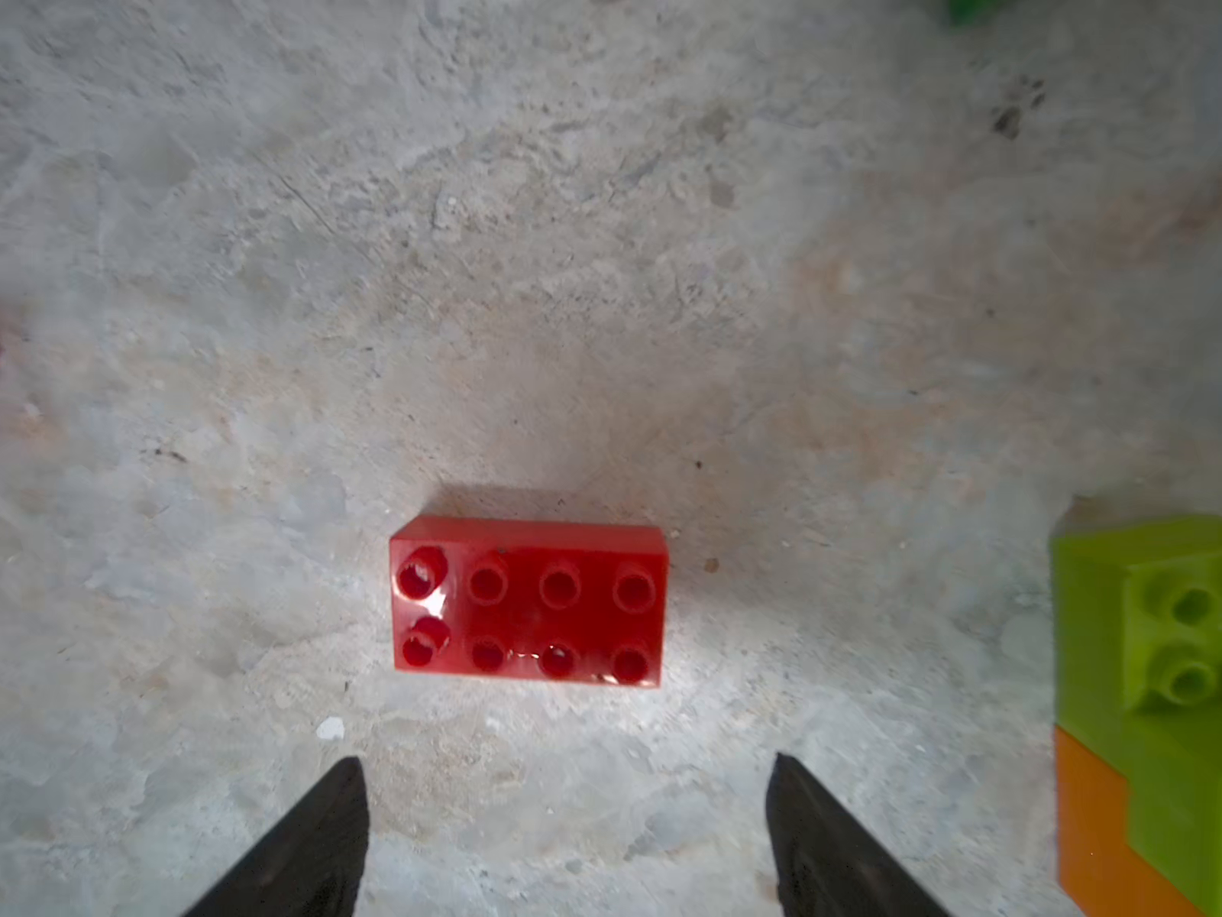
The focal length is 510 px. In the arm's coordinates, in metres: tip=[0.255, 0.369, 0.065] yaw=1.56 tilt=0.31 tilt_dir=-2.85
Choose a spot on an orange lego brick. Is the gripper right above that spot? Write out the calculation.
Orange lego brick: pixel (1110, 880)
Where the gripper would land: (576, 696)
Gap right in the image ≈ 0.131 m
Gap up in the image ≈ -0.042 m
Image right, in the arm's axes = (cos(yaw), sin(yaw)) = (cos(1.56), sin(1.56)) = (0.011, 1.000)
Image up, in the arm's axes = (-sin(yaw), cos(yaw)) = (-1.000, 0.011)
Move = gap right × image right + gap up × image up = 0.131 × (0.011, 1.000) + (-0.042) × (-1.000, 0.011) = (0.043, 0.131) m
Goal = tip + move = (0.255, 0.369) + (0.043, 0.131) = (0.298, 0.500) m
Distance to move = √(0.043² + 0.131²) = 0.138 m
Lined up (within 0.02 m)? 0.138 ≥ 0.02, so no
